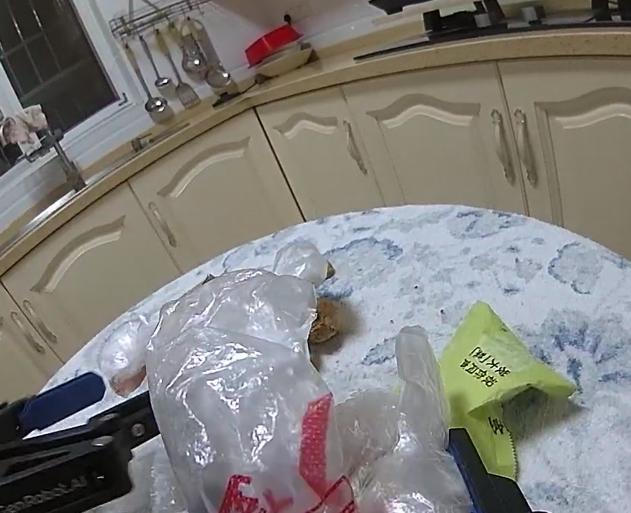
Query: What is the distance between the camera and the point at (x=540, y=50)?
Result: 555 millimeters
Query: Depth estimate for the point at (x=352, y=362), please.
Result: 242 millimeters
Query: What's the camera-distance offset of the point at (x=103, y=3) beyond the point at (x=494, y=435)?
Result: 1292 millimeters
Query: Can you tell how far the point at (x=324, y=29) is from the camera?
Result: 1639 millimeters
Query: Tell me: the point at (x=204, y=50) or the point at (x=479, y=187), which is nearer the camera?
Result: the point at (x=479, y=187)
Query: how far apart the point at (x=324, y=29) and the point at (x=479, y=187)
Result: 1177 millimeters
